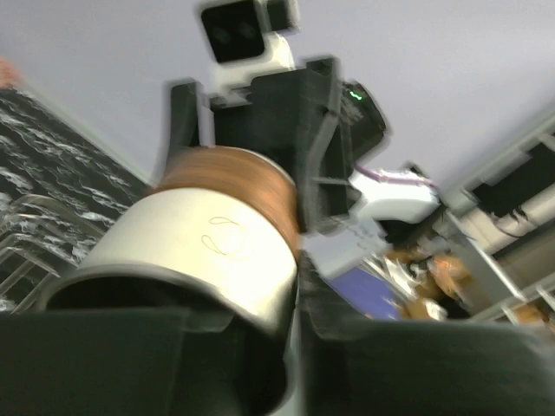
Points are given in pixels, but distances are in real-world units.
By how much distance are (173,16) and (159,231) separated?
711 millimetres

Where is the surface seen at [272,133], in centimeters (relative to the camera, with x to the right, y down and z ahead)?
(-0.3, -4.5, 19.3)

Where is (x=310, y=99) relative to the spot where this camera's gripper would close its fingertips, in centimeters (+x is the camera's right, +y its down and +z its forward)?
(2.0, -8.1, 3.7)

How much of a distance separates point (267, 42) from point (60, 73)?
2.321 feet

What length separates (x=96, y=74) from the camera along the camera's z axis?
72.2 centimetres

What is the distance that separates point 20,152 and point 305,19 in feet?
1.854

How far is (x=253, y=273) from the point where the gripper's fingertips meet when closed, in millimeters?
55

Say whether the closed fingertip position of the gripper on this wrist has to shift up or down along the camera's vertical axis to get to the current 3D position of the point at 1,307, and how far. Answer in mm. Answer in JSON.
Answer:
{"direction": "down", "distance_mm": 95}

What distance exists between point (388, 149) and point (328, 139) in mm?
647

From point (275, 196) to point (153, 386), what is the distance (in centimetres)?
9.3

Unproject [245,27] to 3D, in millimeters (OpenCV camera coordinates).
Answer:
(-21, -119, 218)

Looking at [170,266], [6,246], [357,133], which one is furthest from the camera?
[6,246]

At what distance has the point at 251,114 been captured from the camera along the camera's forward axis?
8.34 inches

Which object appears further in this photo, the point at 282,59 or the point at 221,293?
the point at 282,59

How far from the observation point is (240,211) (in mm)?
107

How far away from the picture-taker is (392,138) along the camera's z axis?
0.764 metres

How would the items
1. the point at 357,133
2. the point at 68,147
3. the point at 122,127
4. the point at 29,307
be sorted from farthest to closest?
1. the point at 122,127
2. the point at 68,147
3. the point at 29,307
4. the point at 357,133

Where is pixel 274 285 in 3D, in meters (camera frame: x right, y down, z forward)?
(-0.001, 0.022, 0.099)

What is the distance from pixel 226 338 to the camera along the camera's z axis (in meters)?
0.061

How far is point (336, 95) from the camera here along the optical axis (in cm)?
18.9

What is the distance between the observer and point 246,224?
104mm

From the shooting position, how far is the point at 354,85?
0.919ft

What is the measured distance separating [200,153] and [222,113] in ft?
0.343

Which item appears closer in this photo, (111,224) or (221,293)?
(221,293)

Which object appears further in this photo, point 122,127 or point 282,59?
point 122,127

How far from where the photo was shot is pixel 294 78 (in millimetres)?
203

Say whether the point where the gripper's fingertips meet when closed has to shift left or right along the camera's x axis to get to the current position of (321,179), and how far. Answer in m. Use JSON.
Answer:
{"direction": "right", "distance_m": 0.024}
